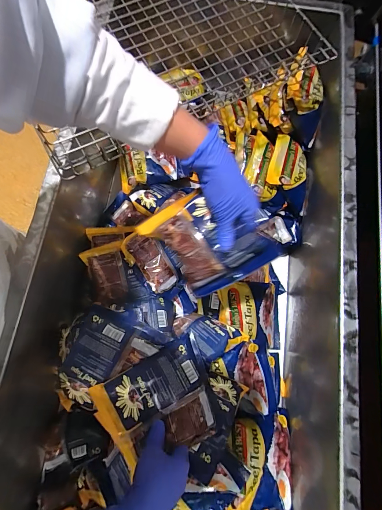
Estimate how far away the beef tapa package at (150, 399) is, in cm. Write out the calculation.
Endpoints: (98, 422), (202, 361)
True size ≈ 17.7 cm
Size in pixels = sqrt((202 - 98)^2 + (422 - 361)^2) = 121 px
Focal length ≈ 280 px
Distance from the camera = focal length * true size / size in pixels = 280 * 17.7 / 121 = 41.0 cm
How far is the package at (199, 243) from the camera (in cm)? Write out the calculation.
Endpoints: (136, 227), (280, 254)
True size ≈ 20.2 cm
Size in pixels = sqrt((280 - 136)^2 + (254 - 227)^2) = 147 px
Distance from the camera = focal length * true size / size in pixels = 280 * 20.2 / 147 = 38.5 cm
